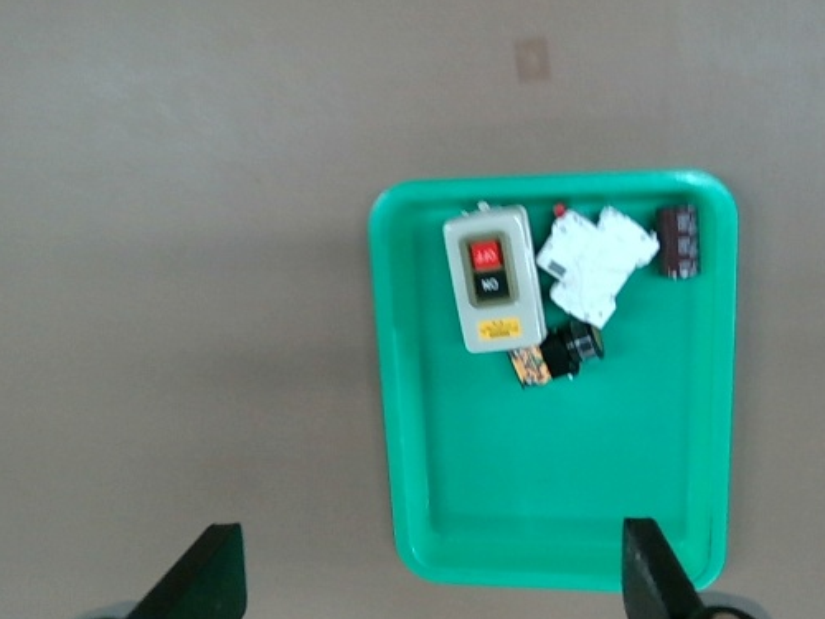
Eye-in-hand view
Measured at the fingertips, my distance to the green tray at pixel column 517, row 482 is 38 cm.
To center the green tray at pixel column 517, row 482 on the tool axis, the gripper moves 4 cm to the right and 13 cm down.
